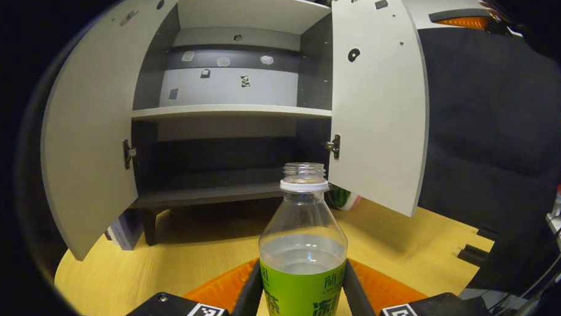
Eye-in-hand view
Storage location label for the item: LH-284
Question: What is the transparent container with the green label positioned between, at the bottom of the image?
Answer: Between the orange and black gripper fingers.

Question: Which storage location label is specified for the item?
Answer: The specified storage location label is LH-284.

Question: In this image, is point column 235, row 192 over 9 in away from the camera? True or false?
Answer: true

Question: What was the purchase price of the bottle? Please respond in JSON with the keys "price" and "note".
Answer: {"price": null, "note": "The price cannot be determined from the photo."}

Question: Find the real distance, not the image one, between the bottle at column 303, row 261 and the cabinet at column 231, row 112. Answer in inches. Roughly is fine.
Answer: 14 in

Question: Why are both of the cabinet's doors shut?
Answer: The cabinet's doors are not shut; both of them are open.

